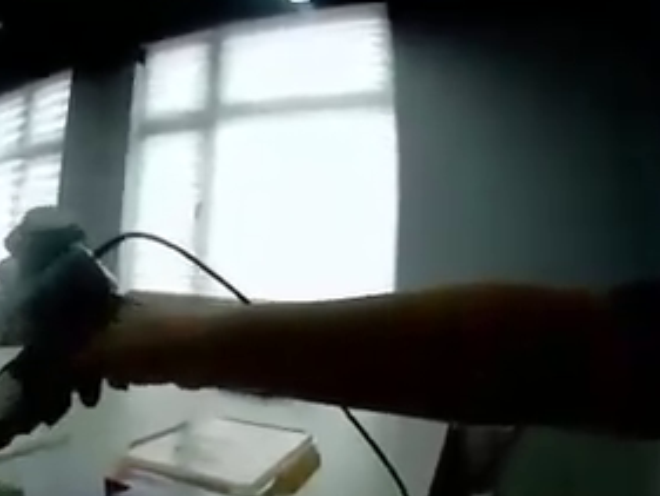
The distance between the lens and point (257,31) is 3.07 m.
In camera coordinates, point (355,146) has a depth of 2.77 m.
The segment joining point (355,146) and point (221,339) has a length of 2.57 m.
In camera coordinates, point (311,78) has a depth of 2.91 m.
Between point (257,31) and point (586,471), the distance is 3.24 m.
Point (449,203) sits 2.55 m from the camera.
Point (191,90) appears at a camera distance of 3.18 m.
Taking depth into account, point (311,78) and point (449,203) are 1.11 m apart.
